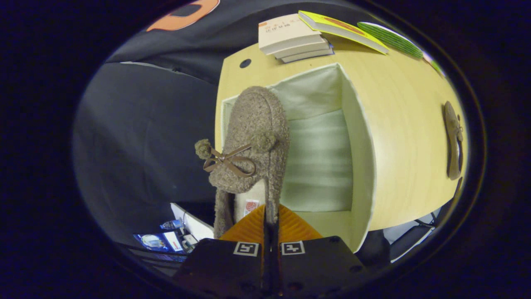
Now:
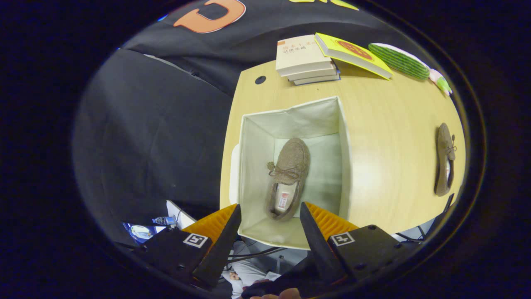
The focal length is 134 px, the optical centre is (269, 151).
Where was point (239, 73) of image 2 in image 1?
[222, 61]
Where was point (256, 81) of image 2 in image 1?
[241, 65]
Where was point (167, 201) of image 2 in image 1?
[171, 204]
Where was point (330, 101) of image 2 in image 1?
[329, 70]
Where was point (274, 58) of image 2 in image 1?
[256, 40]
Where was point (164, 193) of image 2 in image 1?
[166, 196]
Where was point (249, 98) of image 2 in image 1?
[236, 83]
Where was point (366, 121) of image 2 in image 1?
[370, 95]
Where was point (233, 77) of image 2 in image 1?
[216, 65]
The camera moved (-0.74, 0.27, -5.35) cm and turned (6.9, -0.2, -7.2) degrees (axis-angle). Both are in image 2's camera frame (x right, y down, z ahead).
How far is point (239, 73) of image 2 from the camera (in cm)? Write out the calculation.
Match in image 1: (222, 61)
Lens distortion: too large to triangulate
Depth ≈ 68.6 cm
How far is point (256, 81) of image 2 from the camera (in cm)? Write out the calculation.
Match in image 1: (241, 65)
Lens distortion: too large to triangulate
Depth ≈ 54.8 cm
